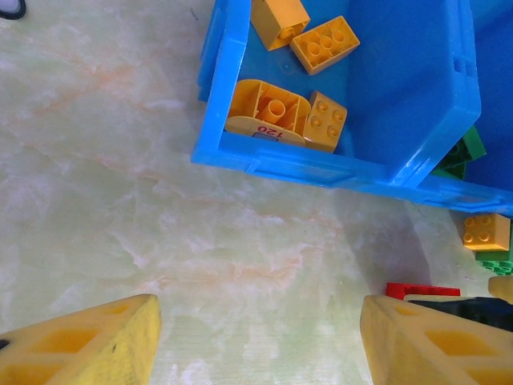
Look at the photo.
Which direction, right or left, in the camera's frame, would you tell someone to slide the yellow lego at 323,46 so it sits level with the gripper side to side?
Left
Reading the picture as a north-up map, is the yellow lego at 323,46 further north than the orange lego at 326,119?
Yes
